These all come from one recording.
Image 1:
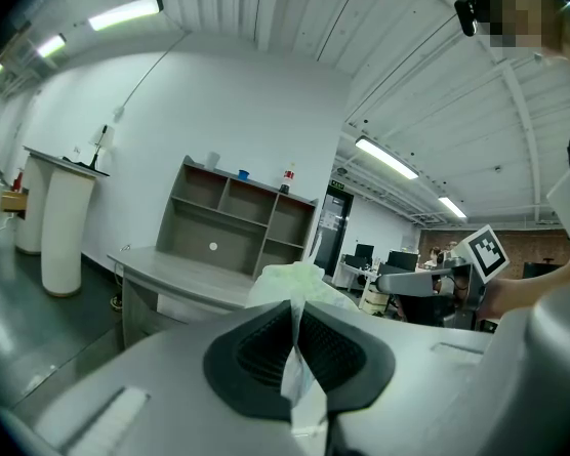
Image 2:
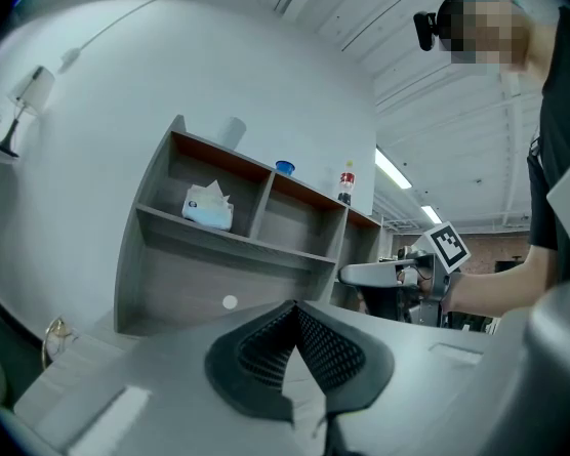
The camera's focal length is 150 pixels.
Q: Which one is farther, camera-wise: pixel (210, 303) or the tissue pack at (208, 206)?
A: pixel (210, 303)
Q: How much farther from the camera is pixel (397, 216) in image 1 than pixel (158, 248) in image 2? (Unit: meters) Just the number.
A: 3.780
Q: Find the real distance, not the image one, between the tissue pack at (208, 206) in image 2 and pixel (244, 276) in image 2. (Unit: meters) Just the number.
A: 0.261
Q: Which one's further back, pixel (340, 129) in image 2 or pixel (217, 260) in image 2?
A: pixel (340, 129) in image 2
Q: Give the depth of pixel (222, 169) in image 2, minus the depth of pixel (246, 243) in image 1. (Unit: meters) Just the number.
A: -0.515
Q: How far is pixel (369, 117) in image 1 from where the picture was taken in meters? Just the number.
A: 1.722
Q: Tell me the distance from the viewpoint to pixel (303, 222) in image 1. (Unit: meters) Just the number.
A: 1.075
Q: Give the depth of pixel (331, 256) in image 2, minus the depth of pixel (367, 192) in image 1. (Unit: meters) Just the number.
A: -3.276
